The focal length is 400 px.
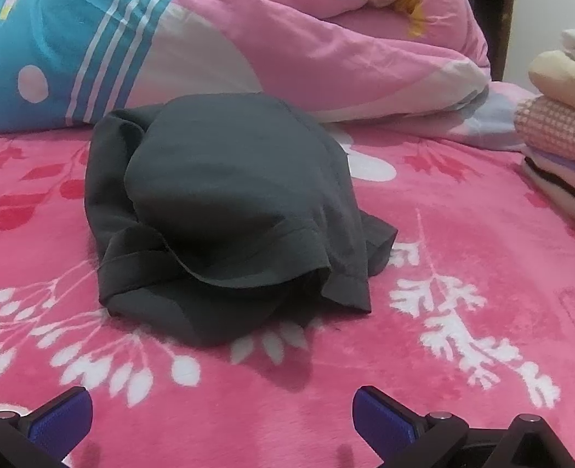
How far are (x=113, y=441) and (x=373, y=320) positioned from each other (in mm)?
152

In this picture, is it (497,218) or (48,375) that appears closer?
(48,375)

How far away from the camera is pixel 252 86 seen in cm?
47.0

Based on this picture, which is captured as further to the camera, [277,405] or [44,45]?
[44,45]

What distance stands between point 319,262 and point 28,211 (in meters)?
0.280

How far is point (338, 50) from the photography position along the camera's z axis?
46.1cm

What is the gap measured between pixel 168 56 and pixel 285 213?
35.1cm

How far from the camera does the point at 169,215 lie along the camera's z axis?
0.618ft

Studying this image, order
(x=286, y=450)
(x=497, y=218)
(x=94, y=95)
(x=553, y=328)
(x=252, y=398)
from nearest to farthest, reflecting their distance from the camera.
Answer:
(x=286, y=450) → (x=252, y=398) → (x=553, y=328) → (x=497, y=218) → (x=94, y=95)

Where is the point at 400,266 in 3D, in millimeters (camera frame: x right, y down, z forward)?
(79, 21, 279)

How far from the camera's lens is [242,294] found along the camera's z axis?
0.202 meters

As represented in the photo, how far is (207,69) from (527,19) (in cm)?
175.9

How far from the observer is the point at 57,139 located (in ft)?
1.601

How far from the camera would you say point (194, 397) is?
0.173 meters

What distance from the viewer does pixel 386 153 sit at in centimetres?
51.7

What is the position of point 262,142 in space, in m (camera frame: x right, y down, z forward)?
(-0.013, -0.051, 0.226)

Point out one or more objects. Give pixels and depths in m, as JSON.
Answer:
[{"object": "dark grey garment", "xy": [228, 213], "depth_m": 0.180}, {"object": "pink flowered blanket", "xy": [474, 356], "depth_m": 0.211}]

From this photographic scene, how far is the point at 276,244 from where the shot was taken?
6.93 inches
